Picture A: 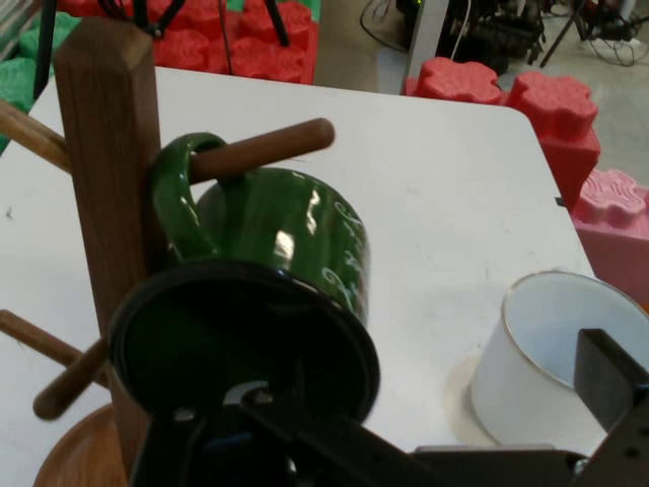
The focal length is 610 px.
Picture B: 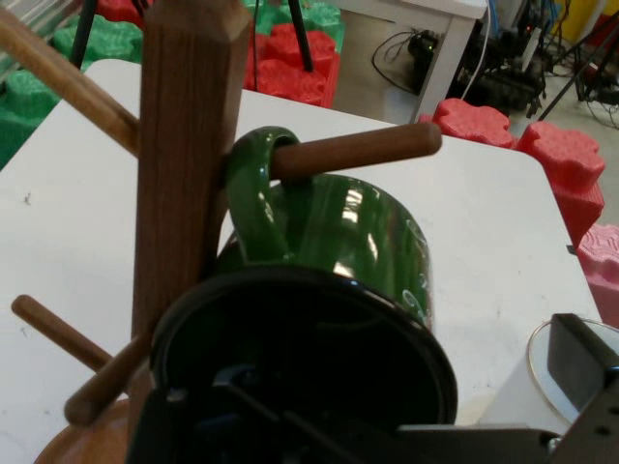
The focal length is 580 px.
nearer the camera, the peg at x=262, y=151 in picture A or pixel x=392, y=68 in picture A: the peg at x=262, y=151 in picture A
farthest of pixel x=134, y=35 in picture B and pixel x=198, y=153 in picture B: pixel x=134, y=35 in picture B
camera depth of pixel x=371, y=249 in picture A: 591 millimetres
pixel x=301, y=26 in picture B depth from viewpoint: 921 millimetres
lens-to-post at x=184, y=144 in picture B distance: 159 millimetres
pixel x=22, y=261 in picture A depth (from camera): 530 millimetres
